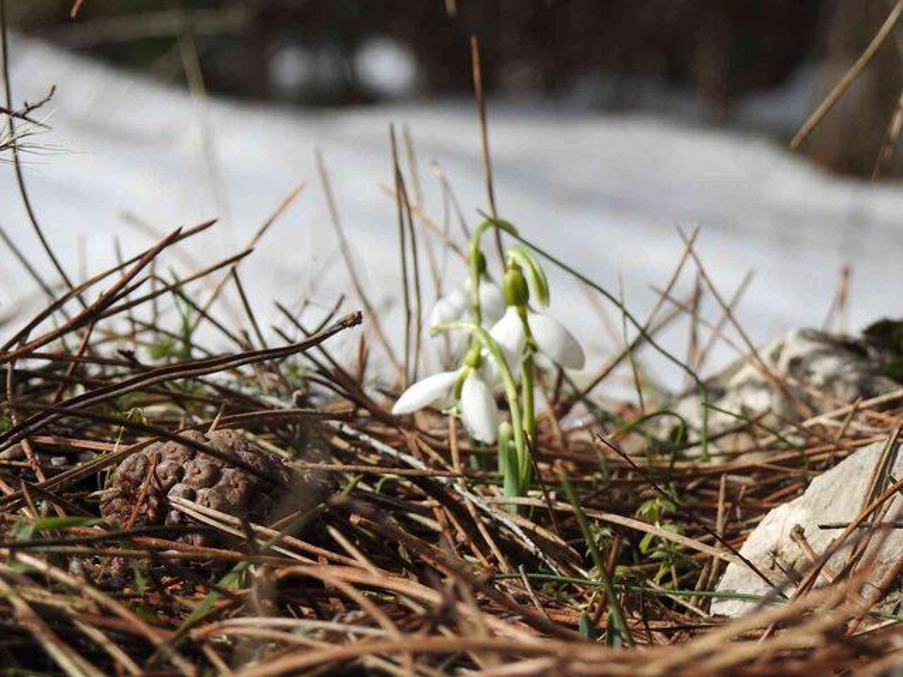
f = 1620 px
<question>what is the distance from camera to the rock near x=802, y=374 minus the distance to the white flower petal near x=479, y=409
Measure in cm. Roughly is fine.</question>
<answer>The distance from the camera to the rock near x=802, y=374 minus the distance to the white flower petal near x=479, y=409 comes out to 14 cm.</answer>
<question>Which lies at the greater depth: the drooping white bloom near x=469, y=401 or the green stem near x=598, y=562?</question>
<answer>When the drooping white bloom near x=469, y=401 and the green stem near x=598, y=562 are compared by camera distance, the farther is the drooping white bloom.</answer>
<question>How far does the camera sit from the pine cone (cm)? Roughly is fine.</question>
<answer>The z-distance from the camera to the pine cone is 46 cm.</answer>
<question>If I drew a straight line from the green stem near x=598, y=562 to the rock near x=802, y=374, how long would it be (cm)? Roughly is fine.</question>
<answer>The Euclidean distance from the green stem near x=598, y=562 to the rock near x=802, y=374 measures 23 cm.</answer>
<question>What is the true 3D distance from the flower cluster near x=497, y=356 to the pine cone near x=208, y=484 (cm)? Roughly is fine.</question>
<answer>The segment joining the flower cluster near x=497, y=356 and the pine cone near x=208, y=484 has a length of 9 cm.</answer>
